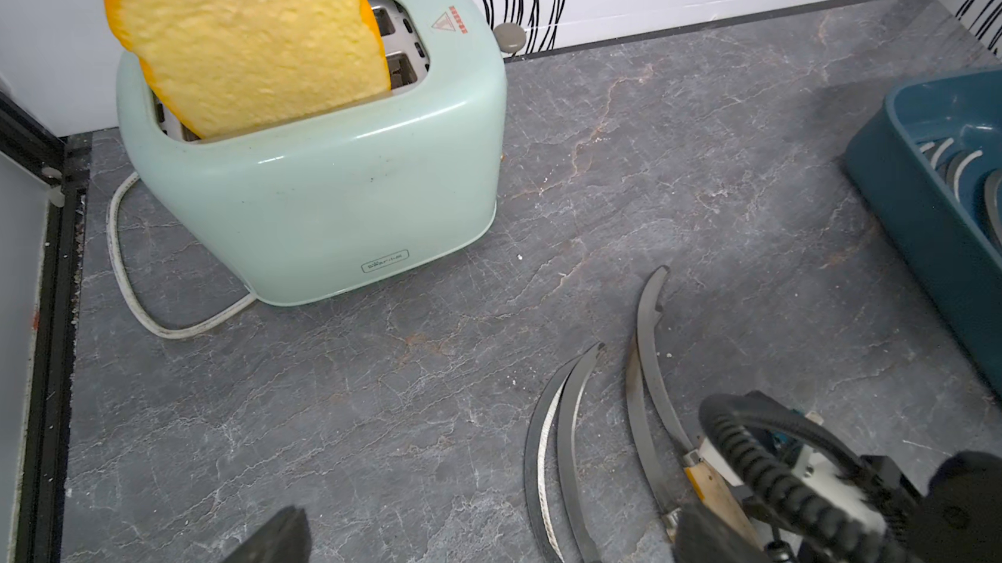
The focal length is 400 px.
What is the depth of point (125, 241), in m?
0.36
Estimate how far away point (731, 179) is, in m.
0.43
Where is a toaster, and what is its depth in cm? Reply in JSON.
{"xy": [325, 202], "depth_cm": 24.4}
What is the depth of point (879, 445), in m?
0.34
